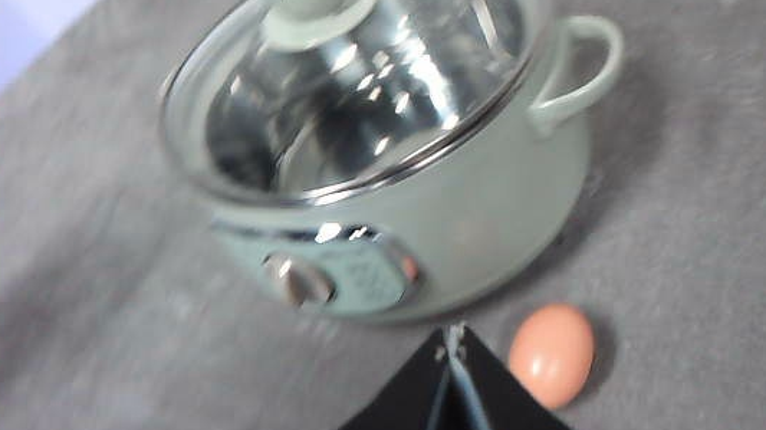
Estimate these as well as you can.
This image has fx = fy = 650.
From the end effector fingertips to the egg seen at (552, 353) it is 0.210 m.
